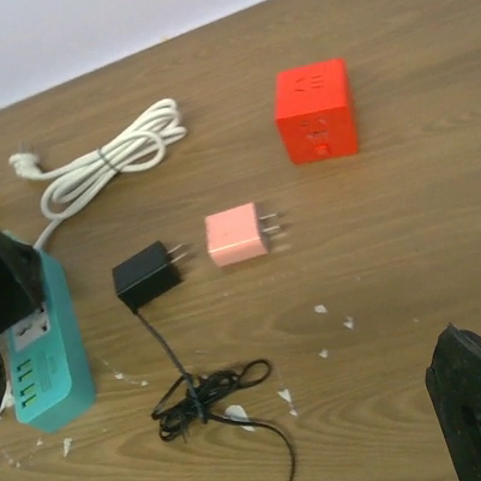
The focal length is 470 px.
Looking at this frame, should the TCP go left to align with the red cube?
[A] No [B] Yes
Answer:
A
left or right for the small pink adapter
[A] right [B] left
Answer:
A
How far is the plug seen at (145, 275) displaced sideways from the gripper fingers?
[A] 5.6 centimetres right [B] 5.6 centimetres left
Answer:
B
Side of the teal power strip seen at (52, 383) with respect to the end effector: left or right?
[A] right [B] left
Answer:
B
